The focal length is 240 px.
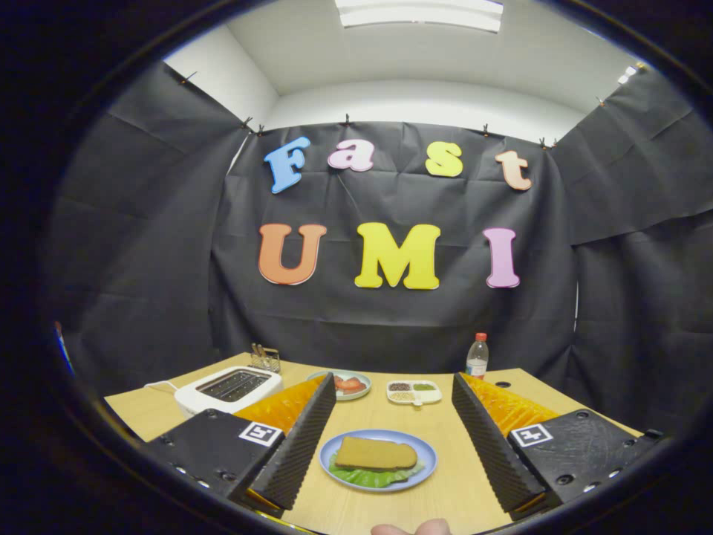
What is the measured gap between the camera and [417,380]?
2.342 feet

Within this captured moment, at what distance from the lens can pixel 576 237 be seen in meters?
0.778

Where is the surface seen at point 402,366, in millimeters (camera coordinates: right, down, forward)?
(176, 479, 914)

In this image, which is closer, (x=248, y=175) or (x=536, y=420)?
(x=536, y=420)

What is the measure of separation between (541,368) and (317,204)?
140.3 centimetres

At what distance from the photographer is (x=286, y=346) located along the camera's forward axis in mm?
983

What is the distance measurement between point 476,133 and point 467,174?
1.179ft

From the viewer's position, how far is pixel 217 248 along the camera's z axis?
3.362ft

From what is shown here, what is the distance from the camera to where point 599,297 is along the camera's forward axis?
607 millimetres

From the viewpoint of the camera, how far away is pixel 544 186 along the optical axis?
2.901 ft

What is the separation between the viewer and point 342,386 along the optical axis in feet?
2.107

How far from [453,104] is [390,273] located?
1.285 m

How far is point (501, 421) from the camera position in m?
0.067

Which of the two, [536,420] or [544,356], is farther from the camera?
[544,356]

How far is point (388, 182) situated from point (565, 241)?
3.073ft

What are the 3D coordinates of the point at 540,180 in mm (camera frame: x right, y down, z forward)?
(923, -541, 889)

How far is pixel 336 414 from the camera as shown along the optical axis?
0.495 meters

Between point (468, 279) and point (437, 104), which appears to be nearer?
point (468, 279)

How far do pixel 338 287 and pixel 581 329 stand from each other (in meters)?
1.169

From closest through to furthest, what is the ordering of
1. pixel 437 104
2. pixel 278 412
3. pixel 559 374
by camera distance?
pixel 278 412 < pixel 559 374 < pixel 437 104

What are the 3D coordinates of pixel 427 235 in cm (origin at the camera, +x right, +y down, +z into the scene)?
(30.3, -15.9, 99.7)

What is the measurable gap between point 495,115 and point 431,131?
49.6cm

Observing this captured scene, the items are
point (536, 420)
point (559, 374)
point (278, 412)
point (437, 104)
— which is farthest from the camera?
point (437, 104)
